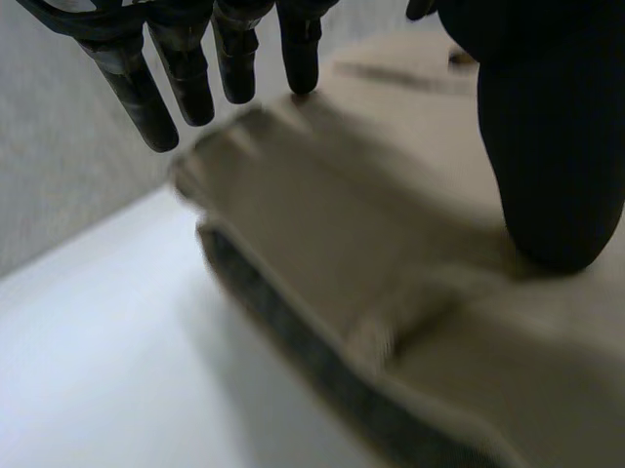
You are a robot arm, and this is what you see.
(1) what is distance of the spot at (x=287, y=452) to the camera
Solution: 9.9 inches
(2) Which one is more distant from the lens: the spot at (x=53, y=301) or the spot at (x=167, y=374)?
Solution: The spot at (x=53, y=301)
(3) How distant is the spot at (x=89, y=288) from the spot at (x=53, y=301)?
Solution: 1.5 inches
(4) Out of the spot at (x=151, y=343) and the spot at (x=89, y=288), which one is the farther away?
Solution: The spot at (x=89, y=288)
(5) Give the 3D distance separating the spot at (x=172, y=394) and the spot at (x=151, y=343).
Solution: 2.5 inches
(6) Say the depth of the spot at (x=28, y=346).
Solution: 14.5 inches
